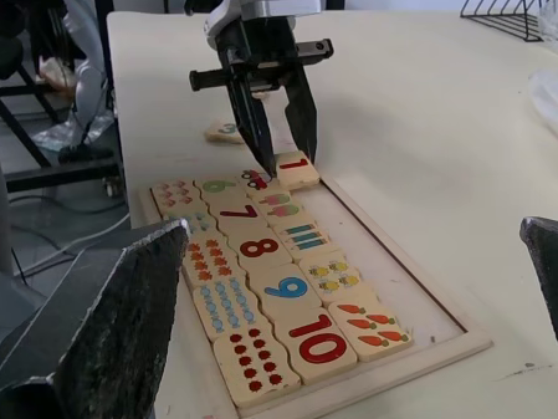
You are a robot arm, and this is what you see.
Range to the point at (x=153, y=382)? 3.2 inches
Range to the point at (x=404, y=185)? 13.4 inches
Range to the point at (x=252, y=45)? 12.5 inches
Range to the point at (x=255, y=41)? 12.5 inches
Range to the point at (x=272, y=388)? 7.6 inches
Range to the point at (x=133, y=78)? 20.4 inches
